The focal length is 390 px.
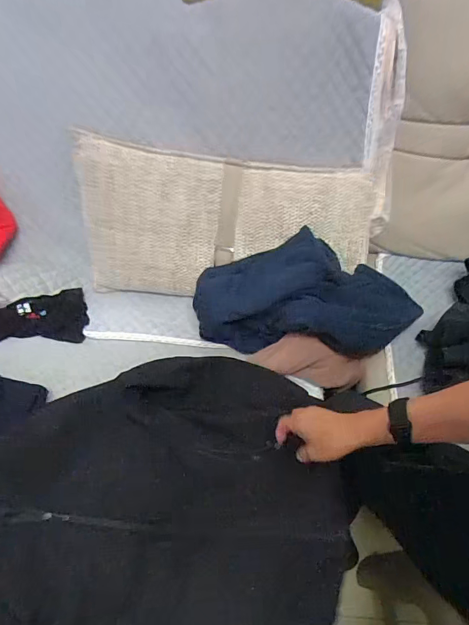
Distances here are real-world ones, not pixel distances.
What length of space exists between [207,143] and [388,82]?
38.2 cm

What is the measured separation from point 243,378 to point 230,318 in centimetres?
13.8

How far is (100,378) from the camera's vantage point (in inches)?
32.84

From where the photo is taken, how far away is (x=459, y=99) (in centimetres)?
87.8

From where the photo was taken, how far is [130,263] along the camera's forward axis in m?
0.934

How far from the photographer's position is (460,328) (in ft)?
2.351

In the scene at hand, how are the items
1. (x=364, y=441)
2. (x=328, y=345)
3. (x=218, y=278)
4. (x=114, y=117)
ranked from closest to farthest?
(x=364, y=441)
(x=328, y=345)
(x=218, y=278)
(x=114, y=117)

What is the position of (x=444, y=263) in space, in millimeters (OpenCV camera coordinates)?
(530, -105, 969)

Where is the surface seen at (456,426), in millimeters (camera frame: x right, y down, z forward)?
(261, 136, 408)

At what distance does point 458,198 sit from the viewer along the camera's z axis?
94.3 cm

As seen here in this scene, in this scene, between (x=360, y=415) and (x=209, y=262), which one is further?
(x=209, y=262)

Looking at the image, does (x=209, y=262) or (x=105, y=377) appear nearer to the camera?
(x=105, y=377)

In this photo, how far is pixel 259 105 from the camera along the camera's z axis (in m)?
0.899

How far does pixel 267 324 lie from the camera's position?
80.7 cm

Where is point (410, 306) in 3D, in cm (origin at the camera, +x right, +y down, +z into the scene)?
(39.3, 0.0, 84.1)

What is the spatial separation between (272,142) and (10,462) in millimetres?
812

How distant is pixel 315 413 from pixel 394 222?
24.69 inches

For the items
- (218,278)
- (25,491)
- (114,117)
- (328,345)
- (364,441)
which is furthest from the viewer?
(114,117)

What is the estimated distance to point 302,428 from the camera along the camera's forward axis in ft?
1.753

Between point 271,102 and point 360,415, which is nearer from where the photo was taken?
point 360,415

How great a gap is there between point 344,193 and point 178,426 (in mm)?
592

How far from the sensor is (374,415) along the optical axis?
0.484 meters

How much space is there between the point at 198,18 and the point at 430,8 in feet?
1.425
